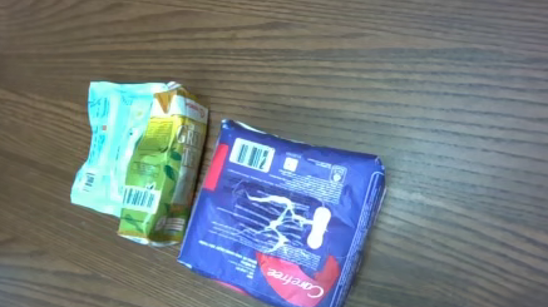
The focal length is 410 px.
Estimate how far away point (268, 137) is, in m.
0.307
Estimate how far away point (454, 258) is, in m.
0.302
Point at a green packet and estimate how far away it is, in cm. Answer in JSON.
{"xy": [148, 117], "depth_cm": 37.9}
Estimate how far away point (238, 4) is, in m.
0.384
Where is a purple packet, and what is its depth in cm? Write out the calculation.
Pixel: (290, 196)
Edge pixels: (201, 190), (363, 244)
Span in the image = √((363 − 201)² + (244 − 190)²) = 171 px
True span ≈ 12.5 cm
Distance = focal length × true span ÷ span in the image = 410 × 12.5 ÷ 171 = 30.0 cm
